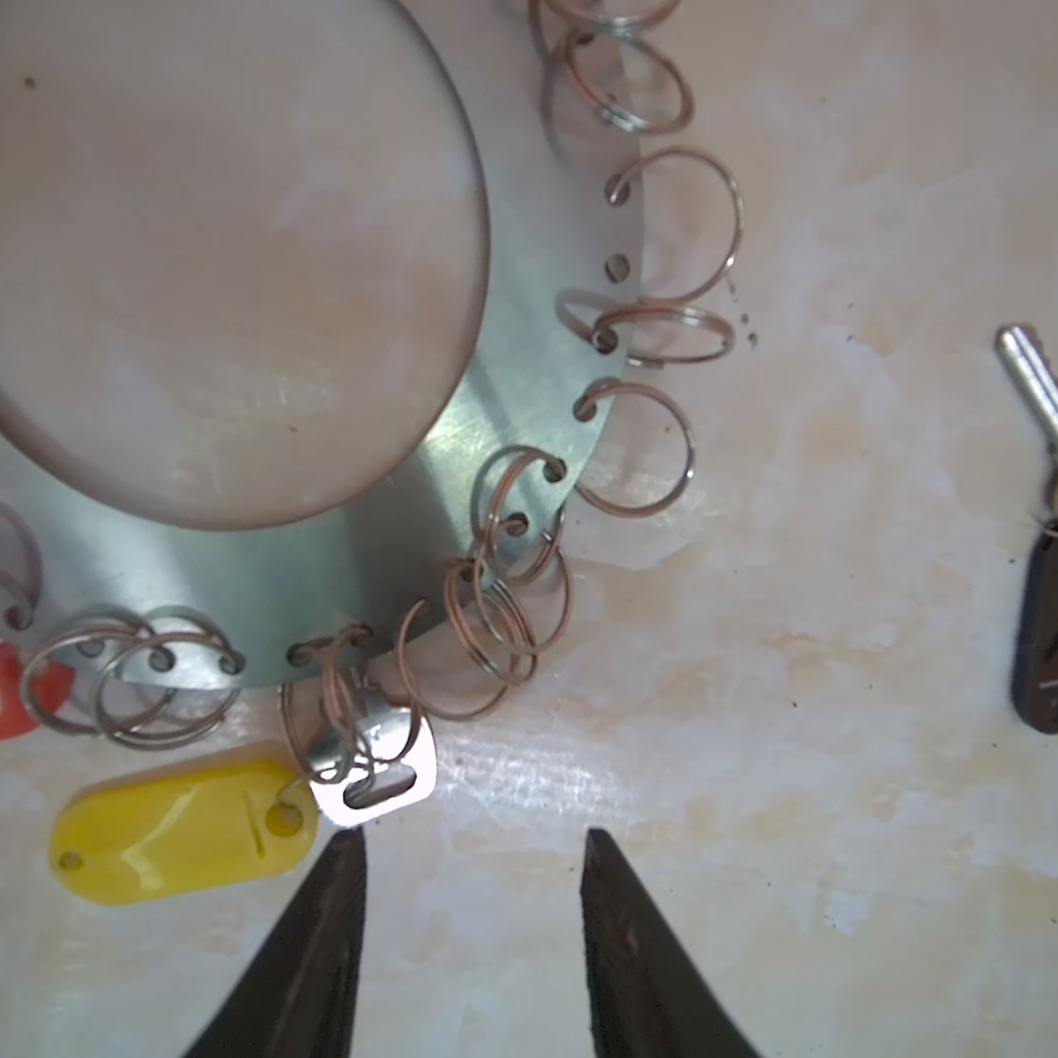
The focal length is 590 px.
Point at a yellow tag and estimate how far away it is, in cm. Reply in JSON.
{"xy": [159, 839], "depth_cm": 11.3}
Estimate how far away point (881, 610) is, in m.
0.129
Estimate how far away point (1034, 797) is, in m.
0.147
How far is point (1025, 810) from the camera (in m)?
0.148
